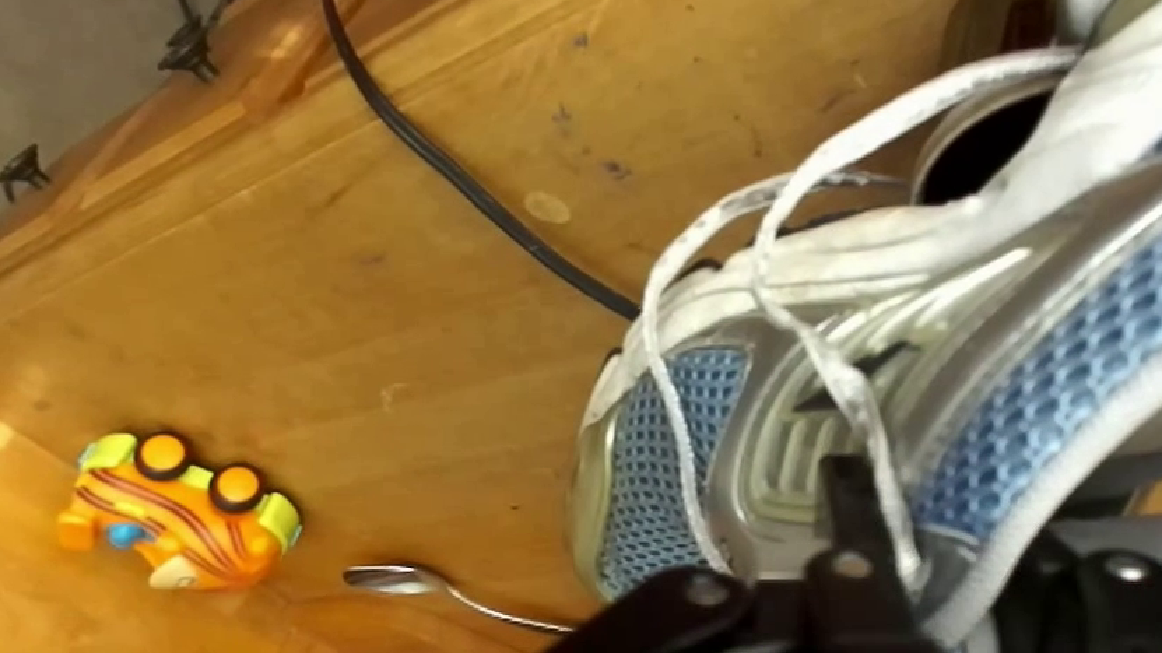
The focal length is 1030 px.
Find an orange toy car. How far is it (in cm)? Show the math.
Position in the image: (213, 526)
Edges: (151, 586), (202, 468)
Apparent size = sqrt((202 - 151)^2 + (586 - 468)^2) = 129 px
Physical size: about 7.5 cm
Distance from the camera = focal length * physical size / apparent size = 1030 * 7.5 / 129 = 59.9 cm
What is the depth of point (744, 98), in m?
0.32
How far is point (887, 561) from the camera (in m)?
0.13
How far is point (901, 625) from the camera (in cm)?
10.9
